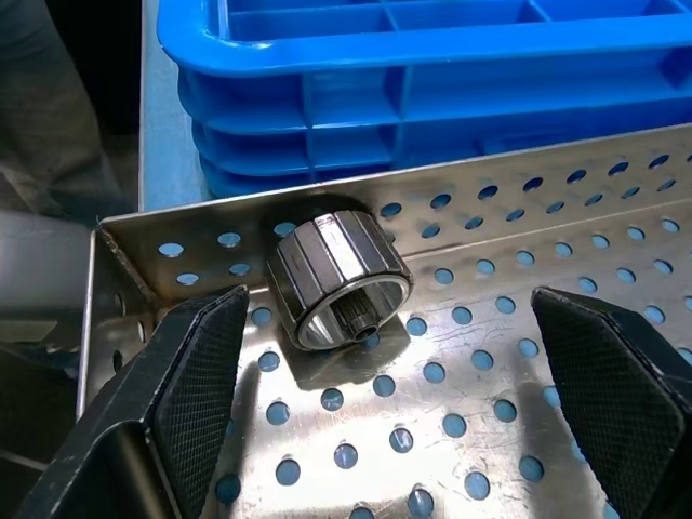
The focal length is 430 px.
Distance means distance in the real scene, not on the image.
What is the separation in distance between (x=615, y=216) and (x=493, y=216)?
0.056m

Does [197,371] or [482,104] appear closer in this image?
[197,371]

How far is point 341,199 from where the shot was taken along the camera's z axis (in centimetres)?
10.9

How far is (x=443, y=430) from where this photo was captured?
0.111 m

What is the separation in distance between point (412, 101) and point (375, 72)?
0.044 ft

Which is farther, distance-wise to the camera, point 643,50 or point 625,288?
point 625,288

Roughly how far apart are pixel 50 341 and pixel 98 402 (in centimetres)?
29.2

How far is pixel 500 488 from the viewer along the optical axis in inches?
4.07

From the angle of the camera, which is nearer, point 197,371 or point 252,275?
point 197,371

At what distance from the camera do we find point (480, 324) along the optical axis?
0.128m

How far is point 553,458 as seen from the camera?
10.7cm

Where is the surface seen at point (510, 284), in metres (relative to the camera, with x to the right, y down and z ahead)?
(0.055, 0.007, 0.136)

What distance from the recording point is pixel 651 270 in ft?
0.465

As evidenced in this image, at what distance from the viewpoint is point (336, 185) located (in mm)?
104

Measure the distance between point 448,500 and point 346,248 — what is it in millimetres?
65

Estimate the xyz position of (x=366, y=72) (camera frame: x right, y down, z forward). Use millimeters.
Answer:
(7, -48, 109)

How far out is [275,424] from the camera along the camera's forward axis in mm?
109

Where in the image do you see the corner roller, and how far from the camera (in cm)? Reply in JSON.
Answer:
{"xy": [340, 278], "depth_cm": 9.7}
